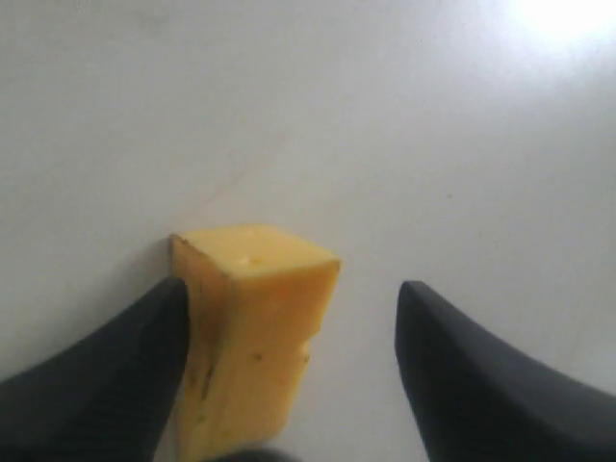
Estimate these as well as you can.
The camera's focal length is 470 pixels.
[request] Checking: how far is the yellow sponge at (255, 327) from my camera right now? No need to be exact.
[reply] 0.12 m
[request] depth check: point (188, 67) beyond point (245, 432)? (Y/N)
[reply] Y
[request] farther from camera: point (397, 30) than point (419, 420)? (Y/N)
[reply] Y
[request] Which is nearer in depth, point (535, 23) or point (485, 229)?
[reply] point (485, 229)
[request] How far is it from the yellow sponge at (255, 327) over to point (245, 432)? No need to be exact.
[reply] 0.04 m
[request] What's the camera's distance to point (37, 406)? No need to be exact.
[reply] 0.06 m
